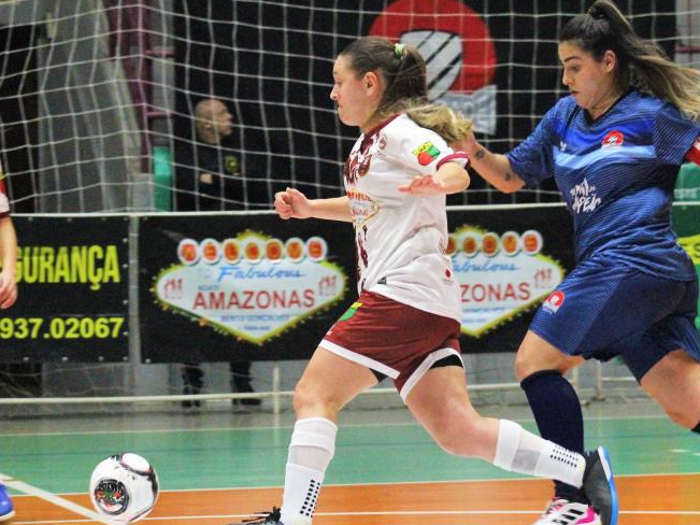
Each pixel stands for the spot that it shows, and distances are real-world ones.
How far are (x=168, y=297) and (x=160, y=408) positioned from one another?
190 centimetres

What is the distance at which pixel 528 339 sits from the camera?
32.7 feet

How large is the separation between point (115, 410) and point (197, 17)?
263 cm

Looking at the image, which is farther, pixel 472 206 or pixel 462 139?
pixel 472 206

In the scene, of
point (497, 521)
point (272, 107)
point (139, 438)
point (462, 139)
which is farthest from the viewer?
point (272, 107)

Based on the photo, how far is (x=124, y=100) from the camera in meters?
20.6

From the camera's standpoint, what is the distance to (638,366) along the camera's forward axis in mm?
10073

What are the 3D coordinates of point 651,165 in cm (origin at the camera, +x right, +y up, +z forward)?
(97, 31, 993)

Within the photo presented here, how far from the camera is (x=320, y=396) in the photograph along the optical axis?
28.7 ft

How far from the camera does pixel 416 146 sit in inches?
348

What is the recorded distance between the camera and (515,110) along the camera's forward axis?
20613 mm

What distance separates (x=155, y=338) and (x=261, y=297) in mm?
688

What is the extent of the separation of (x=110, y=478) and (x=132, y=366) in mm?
10108

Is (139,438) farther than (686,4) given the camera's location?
No

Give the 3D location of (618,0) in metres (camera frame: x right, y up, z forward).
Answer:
(1.80, 1.76, 20.70)

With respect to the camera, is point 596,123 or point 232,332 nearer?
point 596,123

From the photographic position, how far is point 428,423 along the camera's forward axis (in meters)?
8.96

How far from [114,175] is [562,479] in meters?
11.9

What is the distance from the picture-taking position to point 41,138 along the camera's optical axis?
21.3m

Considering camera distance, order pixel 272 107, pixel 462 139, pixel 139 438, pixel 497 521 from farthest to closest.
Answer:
pixel 272 107 > pixel 139 438 > pixel 497 521 > pixel 462 139

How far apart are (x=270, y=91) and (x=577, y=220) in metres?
10.3

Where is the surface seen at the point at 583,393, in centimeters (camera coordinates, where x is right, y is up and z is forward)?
(154, -86, 2043)

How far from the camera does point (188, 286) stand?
18.6 metres
